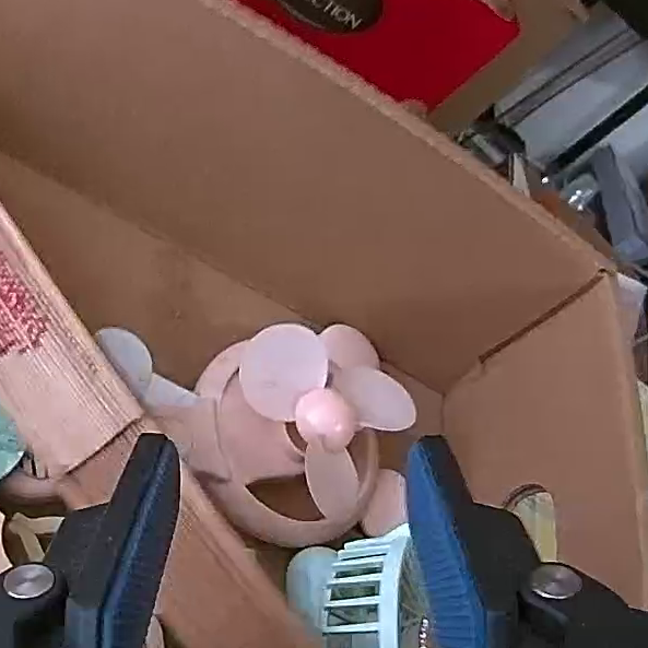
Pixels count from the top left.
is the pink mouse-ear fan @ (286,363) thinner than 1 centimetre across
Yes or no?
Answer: no
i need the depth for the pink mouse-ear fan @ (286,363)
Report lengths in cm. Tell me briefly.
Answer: The pink mouse-ear fan @ (286,363) sits about 23.4 centimetres away.
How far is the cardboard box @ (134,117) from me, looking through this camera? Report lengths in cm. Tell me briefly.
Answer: About 23.7 centimetres.
